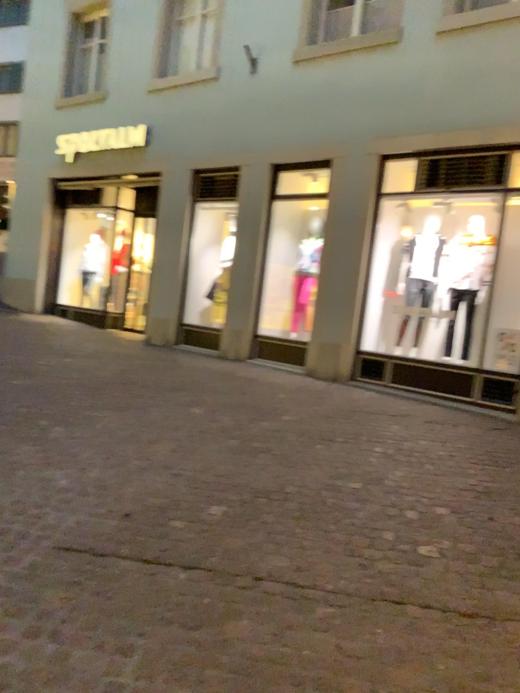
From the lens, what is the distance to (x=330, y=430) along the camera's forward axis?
477cm

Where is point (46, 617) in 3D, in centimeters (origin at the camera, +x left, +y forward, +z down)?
(81, 220, 106)

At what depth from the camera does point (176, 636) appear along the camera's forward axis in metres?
2.14

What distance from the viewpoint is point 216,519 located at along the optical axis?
3.08 meters

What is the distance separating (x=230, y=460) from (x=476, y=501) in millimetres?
1588

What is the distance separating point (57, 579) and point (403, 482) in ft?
7.29

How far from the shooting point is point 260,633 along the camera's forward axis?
2.20 meters

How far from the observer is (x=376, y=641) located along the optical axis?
2203mm

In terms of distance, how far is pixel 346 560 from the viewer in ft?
9.14

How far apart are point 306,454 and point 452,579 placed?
1.59m

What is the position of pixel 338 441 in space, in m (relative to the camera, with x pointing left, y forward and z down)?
(-0.62, 4.49, 0.79)

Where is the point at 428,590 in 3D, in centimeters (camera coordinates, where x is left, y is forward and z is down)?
(-75, 259, 112)

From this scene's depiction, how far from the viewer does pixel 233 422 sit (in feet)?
15.9

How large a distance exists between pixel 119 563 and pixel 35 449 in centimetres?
151

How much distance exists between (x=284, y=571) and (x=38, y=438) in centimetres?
216

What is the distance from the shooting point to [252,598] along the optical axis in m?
2.42

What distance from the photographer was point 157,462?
3785 mm
